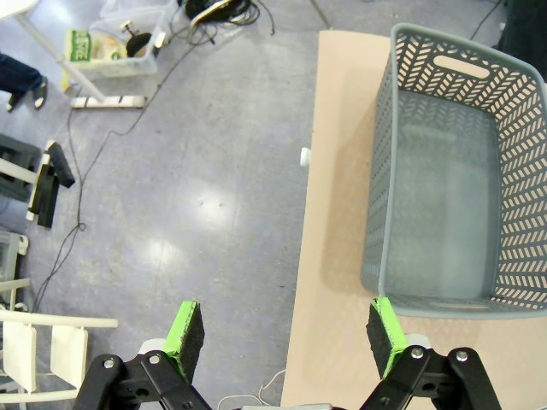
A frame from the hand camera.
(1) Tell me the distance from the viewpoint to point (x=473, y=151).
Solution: 37.5 cm.
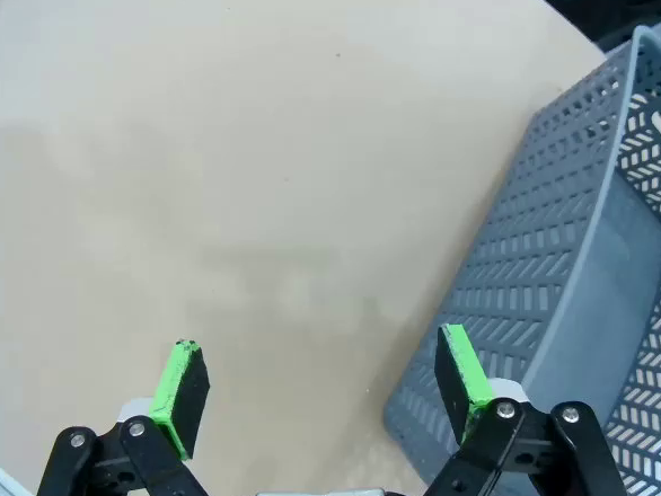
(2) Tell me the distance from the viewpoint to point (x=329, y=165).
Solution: 25.7 cm.
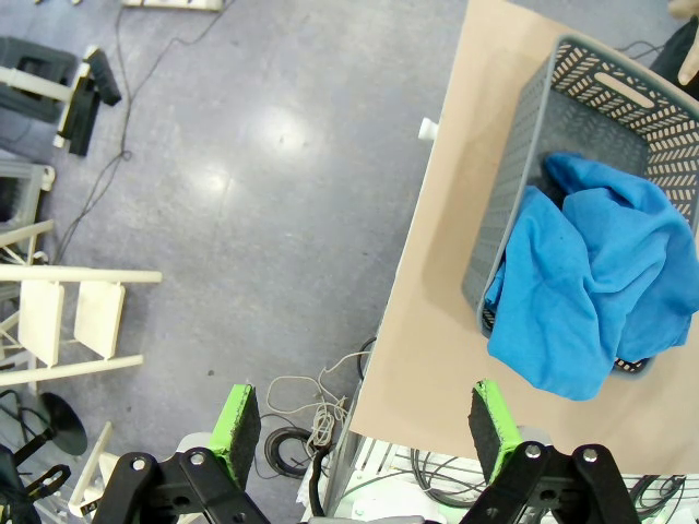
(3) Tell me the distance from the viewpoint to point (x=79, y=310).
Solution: 124.2 cm.
